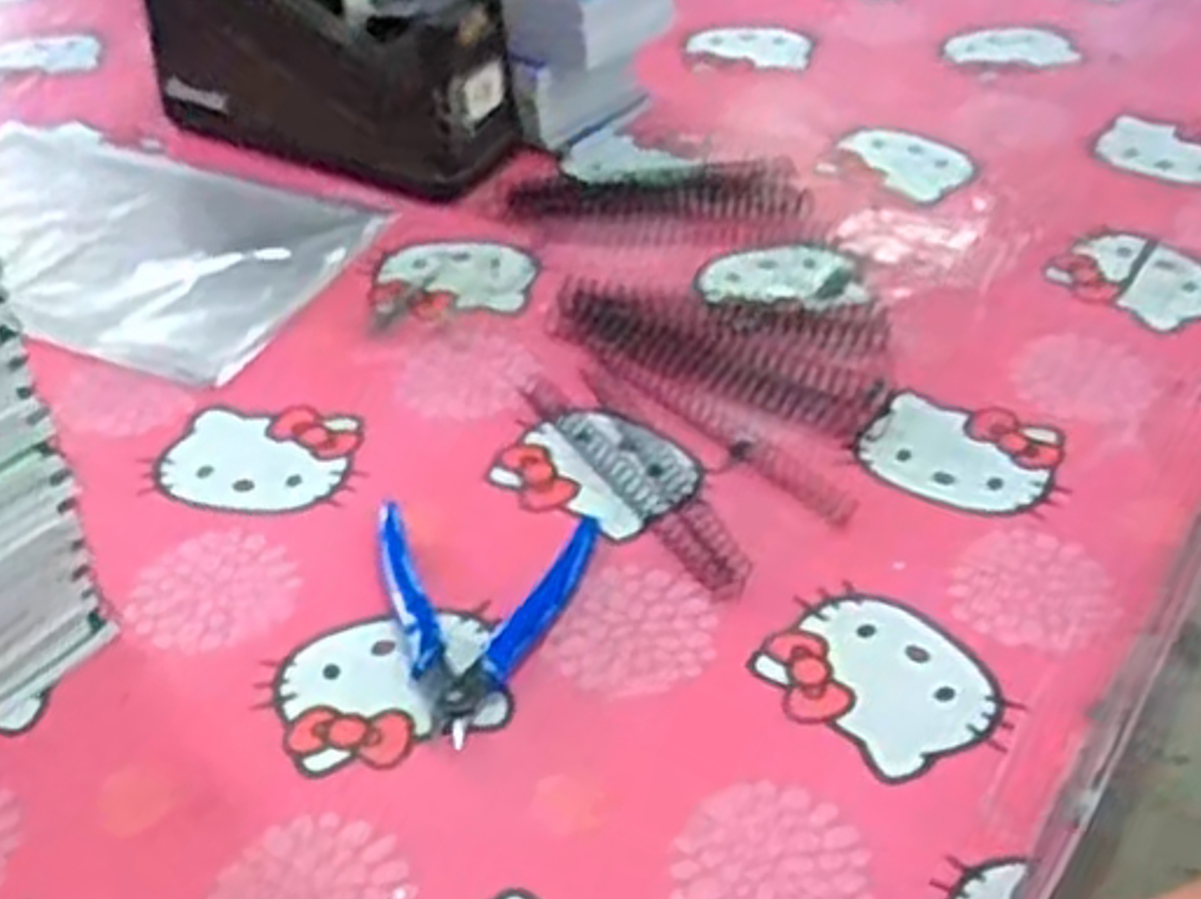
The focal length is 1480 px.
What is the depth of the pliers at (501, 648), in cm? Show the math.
Opposite edges: (589, 518), (438, 730)
Actual span across the line of sight ~ 9.6 cm
Apparent span = sqrt((589 - 438)**2 + (730 - 518)**2) = 260 px
Distance = focal length * actual span / apparent span = 1480 * 9.6 / 260 = 54.6 cm
